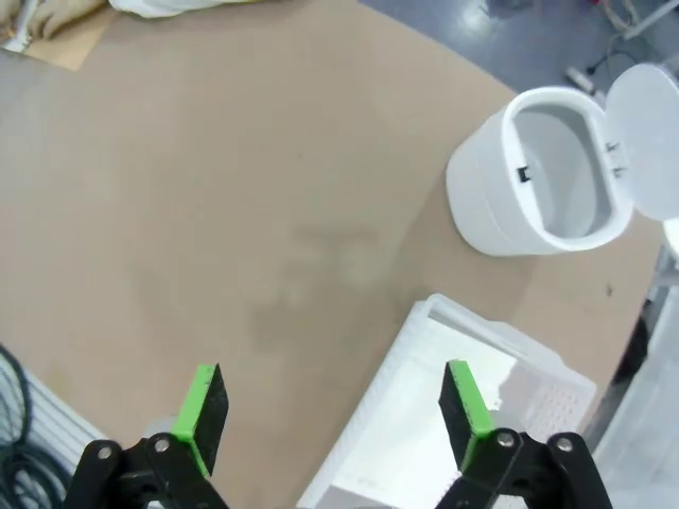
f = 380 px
Quick sanity check: the spot at pixel [502, 71] more than 200 centimetres out from the camera? Reply YES or NO. NO
Let me know the depth of the spot at pixel [32, 416]. (Unit: cm) Round it. Spell it out. thirty-seven centimetres
Depth estimate for the spot at pixel [406, 396], please. (Unit: cm) Round it. Spell it out. thirty-eight centimetres
Work out how far the spot at pixel [276, 320] is from the camera's viewpoint. (Unit: cm) Round it. Spell it out. thirty-eight centimetres
Compute the norm of the vector from the spot at pixel [502, 71] to the spot at pixel [276, 320]. (Unit: cm) Round it. Spell it out. one hundred forty-three centimetres
What's the range from the camera to the spot at pixel [319, 121]? (Unit: cm) Round it. Spell it out. thirty-eight centimetres
